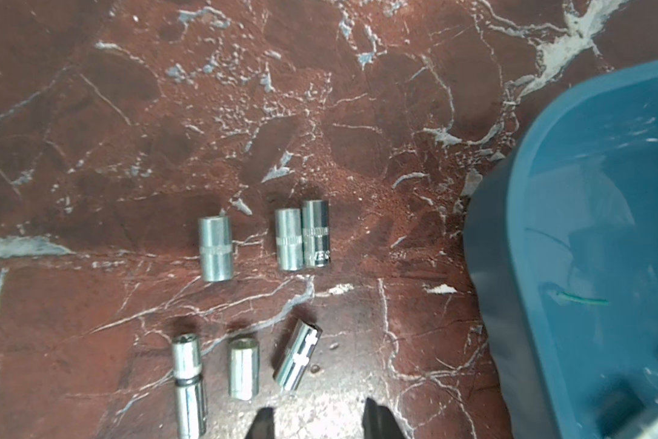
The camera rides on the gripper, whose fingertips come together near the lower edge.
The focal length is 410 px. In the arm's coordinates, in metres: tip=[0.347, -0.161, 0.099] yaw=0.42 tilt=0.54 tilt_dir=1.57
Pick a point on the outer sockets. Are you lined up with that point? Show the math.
Outer sockets: pixel (243, 368)
Where the gripper would land: (276, 321)
Gap right in the picture ≈ -0.014 m
Gap up in the picture ≈ -0.014 m
Picture right, in the arm's axes = (cos(yaw), sin(yaw)) = (cos(0.42), sin(0.42)) = (0.913, 0.408)
Picture up, in the arm's axes = (-sin(yaw), cos(yaw)) = (-0.408, 0.913)
Move = gap right × picture right + gap up × picture up = -0.014 × (0.913, 0.408) + (-0.014) × (-0.408, 0.913) = (-0.007, -0.018) m
Target = tip + move = (0.347, -0.161) + (-0.007, -0.018) = (0.340, -0.179) m
Distance to move = √((-0.007)² + (-0.018)²) = 0.019 m
Lined up (within 0.02 m)? 0.019 < 0.02, so yes
